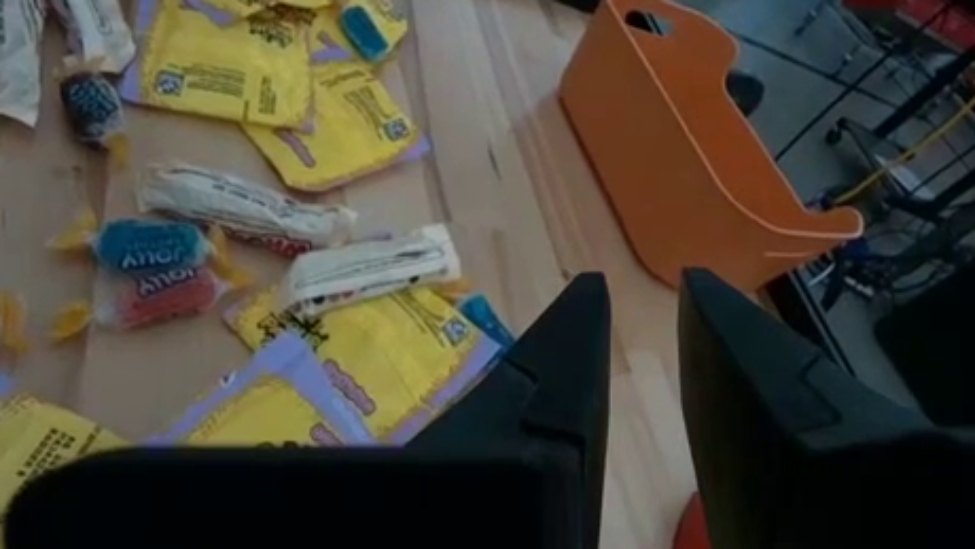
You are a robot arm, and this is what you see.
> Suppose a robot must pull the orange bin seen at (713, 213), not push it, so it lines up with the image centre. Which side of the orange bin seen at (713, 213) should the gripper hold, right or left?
left
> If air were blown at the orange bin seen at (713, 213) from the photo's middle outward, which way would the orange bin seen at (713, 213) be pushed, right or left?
right
